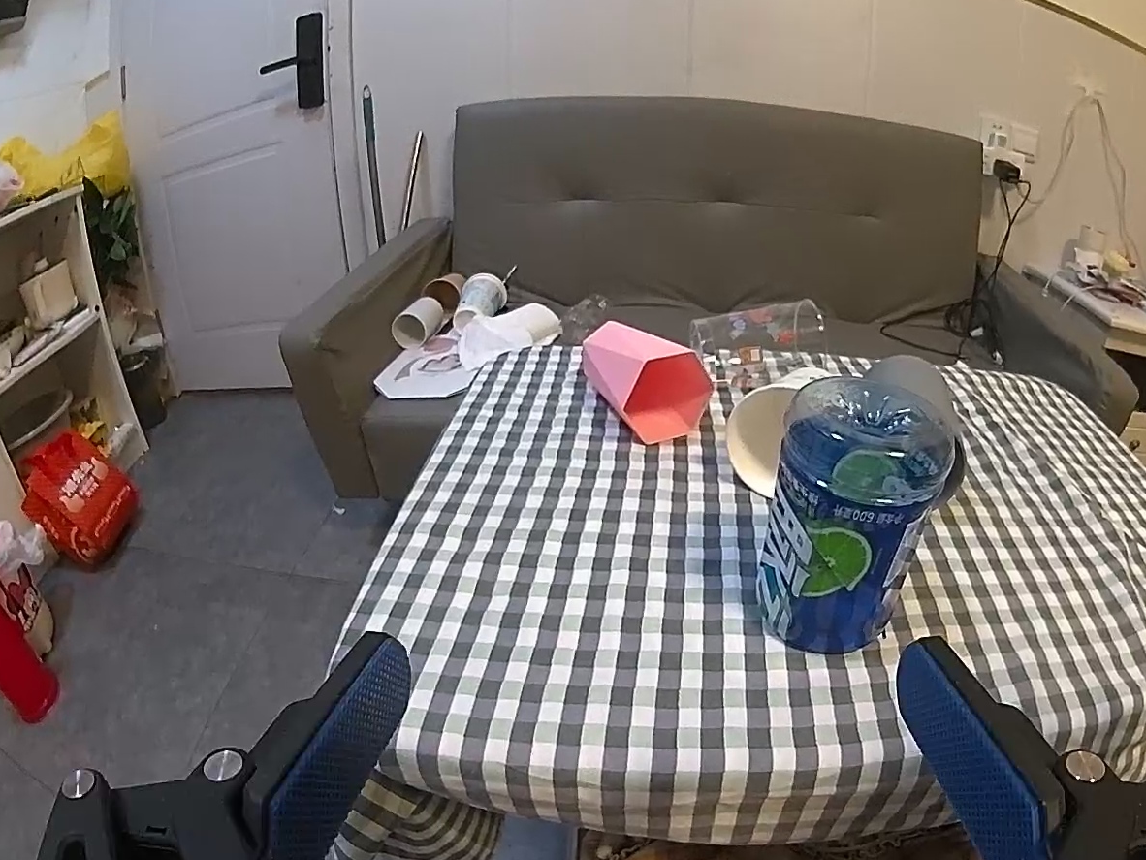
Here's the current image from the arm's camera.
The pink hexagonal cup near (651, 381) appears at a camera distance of 14.8 inches.
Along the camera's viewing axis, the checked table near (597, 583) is 11.4 inches out.
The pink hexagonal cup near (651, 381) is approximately 2.4 inches in width.
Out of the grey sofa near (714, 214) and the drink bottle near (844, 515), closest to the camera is the drink bottle.
